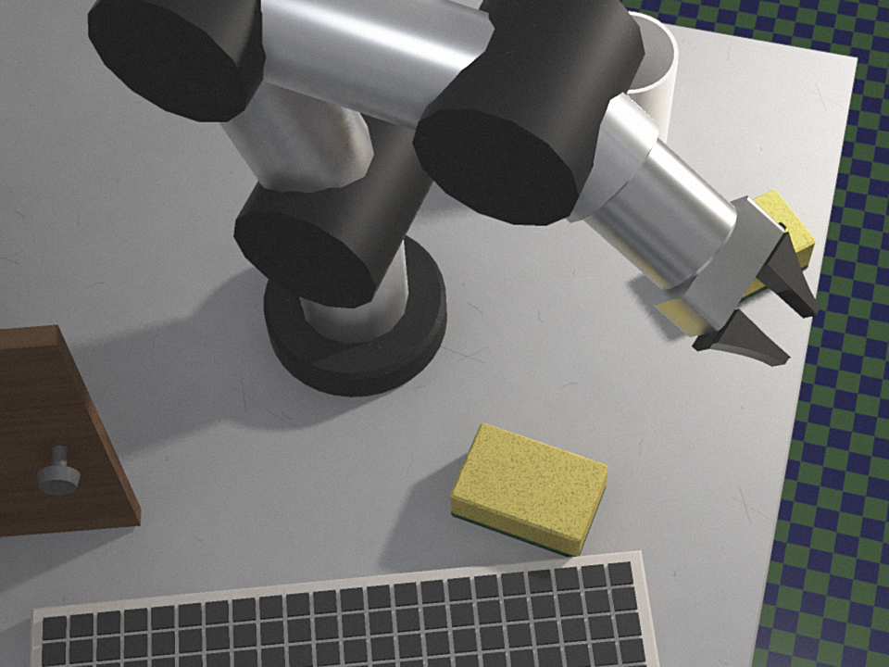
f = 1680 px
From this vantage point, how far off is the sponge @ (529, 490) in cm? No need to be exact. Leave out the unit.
119
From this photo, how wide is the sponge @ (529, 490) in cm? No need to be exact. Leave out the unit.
7
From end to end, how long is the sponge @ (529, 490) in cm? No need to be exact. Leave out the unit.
10
